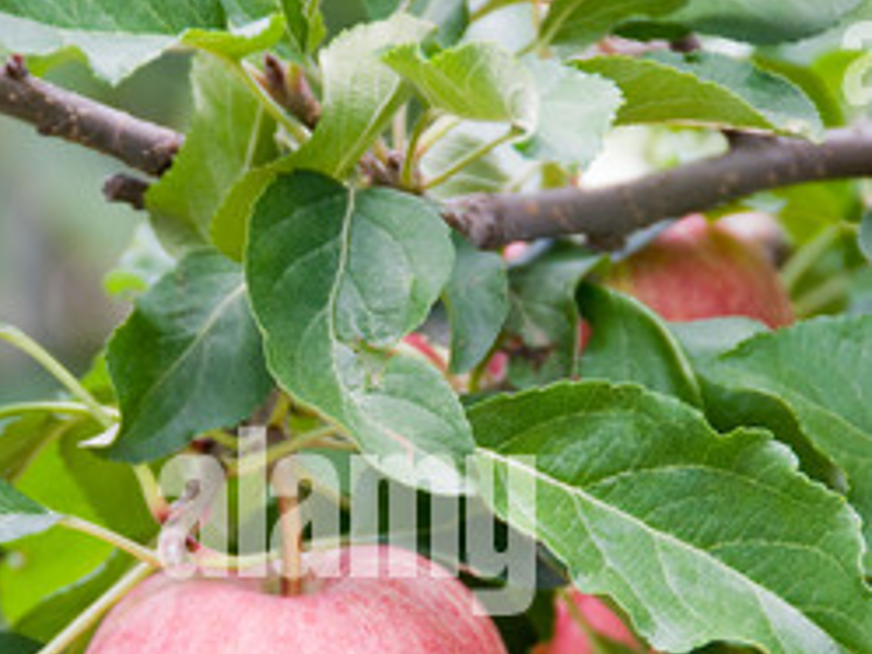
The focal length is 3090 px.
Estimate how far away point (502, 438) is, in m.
0.51
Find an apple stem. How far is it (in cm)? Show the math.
Location: (288, 529)
Endpoints: (288, 459), (292, 596)
Size in pixels = sqrt((292 - 288)^2 + (596 - 459)^2) = 137 px
Physical size ≈ 2.4 cm
Distance = focal length * physical size / size in pixels = 3090 * 2.4 / 137 = 54.1 cm
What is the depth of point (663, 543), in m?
0.49
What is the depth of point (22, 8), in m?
0.50
